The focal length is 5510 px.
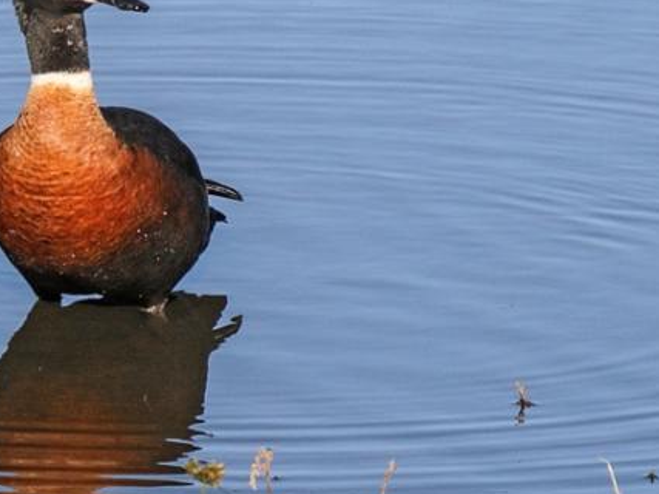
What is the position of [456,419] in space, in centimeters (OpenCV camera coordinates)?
(42, 57, 1838)

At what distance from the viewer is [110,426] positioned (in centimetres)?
1894

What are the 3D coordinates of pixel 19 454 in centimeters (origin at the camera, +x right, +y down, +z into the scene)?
(-102, 68, 1805)

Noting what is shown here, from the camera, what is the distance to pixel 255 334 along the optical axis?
68.1 ft

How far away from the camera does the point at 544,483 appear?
1709 centimetres

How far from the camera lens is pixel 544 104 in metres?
25.5

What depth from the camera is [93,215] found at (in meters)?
20.3

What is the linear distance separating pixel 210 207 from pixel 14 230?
87.2 inches

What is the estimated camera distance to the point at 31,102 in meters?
20.5

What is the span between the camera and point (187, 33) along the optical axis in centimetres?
2763

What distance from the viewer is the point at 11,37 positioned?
28.1m

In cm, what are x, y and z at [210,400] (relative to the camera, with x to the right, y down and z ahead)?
(-42, 54, 1939)

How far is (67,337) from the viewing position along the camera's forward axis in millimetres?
21064

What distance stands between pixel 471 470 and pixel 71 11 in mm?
4334
